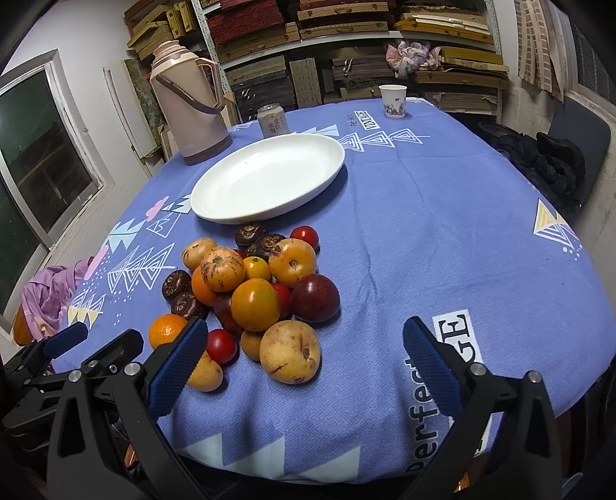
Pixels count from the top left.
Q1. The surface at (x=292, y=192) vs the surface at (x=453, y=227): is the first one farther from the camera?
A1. yes

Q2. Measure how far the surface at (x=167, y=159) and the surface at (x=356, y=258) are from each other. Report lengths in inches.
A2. The distance of the surface at (x=167, y=159) from the surface at (x=356, y=258) is about 69.0 inches.

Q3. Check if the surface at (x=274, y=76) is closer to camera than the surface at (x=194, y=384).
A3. no

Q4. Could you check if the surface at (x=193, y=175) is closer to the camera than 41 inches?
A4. yes

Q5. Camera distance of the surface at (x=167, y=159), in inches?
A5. Relative to the camera, the surface at (x=167, y=159) sits at a depth of 56.6 inches.

